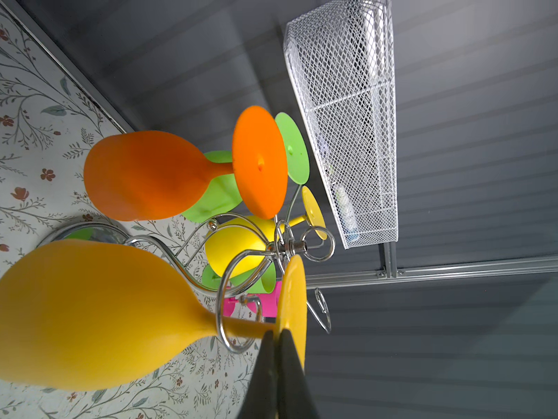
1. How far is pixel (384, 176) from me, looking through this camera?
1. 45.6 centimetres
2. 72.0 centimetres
1
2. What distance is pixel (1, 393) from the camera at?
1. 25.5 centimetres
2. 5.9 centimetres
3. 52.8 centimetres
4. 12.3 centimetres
1
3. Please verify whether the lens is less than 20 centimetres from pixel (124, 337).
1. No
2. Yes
2
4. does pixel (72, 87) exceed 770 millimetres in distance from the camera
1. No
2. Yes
1
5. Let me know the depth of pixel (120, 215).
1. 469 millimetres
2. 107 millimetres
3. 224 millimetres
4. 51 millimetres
3
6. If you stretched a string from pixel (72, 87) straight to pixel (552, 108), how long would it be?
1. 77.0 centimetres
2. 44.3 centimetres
1
